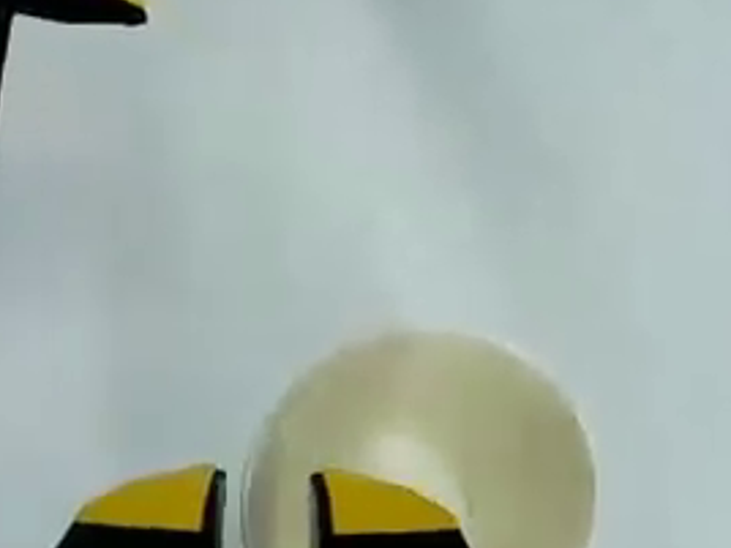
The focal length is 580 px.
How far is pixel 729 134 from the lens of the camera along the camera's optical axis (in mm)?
308

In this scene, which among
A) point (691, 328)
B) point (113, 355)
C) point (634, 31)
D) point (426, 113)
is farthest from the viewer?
point (634, 31)

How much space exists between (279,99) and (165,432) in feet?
0.577

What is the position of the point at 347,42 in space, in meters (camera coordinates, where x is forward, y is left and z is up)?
(0.310, 0.007, 0.132)

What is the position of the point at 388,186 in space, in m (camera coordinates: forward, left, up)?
(0.269, -0.011, 0.041)

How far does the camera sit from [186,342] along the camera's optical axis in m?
0.228

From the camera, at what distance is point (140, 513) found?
0.086 meters

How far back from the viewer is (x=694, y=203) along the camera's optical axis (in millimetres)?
282

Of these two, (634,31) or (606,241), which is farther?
(634,31)

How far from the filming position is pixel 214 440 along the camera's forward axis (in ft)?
0.696

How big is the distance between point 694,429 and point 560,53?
0.745ft

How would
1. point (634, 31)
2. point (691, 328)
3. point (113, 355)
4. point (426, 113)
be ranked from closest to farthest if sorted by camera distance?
point (113, 355) → point (691, 328) → point (426, 113) → point (634, 31)

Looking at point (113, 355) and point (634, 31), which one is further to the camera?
point (634, 31)

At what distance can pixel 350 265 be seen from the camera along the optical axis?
0.250 metres

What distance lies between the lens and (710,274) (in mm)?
264

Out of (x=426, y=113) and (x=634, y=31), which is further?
(x=634, y=31)

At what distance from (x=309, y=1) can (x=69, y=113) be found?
0.527ft

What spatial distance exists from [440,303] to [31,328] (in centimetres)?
17.9

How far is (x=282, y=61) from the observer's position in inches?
11.78

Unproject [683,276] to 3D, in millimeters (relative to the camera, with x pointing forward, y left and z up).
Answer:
(262, -163, -6)

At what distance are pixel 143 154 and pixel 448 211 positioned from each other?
15.2 cm

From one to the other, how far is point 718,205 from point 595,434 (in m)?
0.156

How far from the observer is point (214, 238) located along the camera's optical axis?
0.249 metres
